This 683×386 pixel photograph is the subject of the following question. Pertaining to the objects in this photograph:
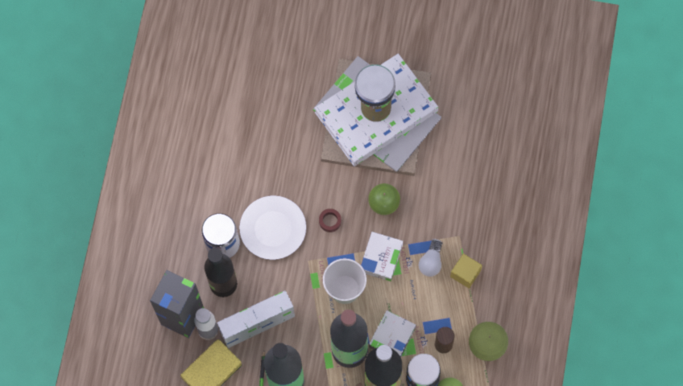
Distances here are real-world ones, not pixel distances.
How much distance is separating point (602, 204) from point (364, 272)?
1044 millimetres

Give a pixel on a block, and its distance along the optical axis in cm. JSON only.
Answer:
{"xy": [465, 271], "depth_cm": 385.8}

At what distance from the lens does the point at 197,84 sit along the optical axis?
13.277 feet

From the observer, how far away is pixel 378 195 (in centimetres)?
389.9

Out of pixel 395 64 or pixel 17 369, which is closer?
pixel 395 64

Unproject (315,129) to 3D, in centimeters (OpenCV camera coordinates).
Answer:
(-5.8, -14.1, 401.2)

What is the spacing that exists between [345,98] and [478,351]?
2.062ft

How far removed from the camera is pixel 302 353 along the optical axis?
3.860m

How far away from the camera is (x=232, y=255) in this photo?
12.844ft

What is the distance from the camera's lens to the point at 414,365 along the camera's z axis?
3741 millimetres

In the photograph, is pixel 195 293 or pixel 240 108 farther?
pixel 240 108

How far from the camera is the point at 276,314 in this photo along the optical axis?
12.453 feet

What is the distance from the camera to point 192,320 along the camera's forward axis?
150.40 inches

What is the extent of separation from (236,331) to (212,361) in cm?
9.3

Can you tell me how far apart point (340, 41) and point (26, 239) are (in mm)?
1085

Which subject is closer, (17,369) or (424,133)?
(424,133)

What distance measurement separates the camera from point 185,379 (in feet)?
12.513

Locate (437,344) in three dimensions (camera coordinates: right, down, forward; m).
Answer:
(0.201, 0.317, 3.803)
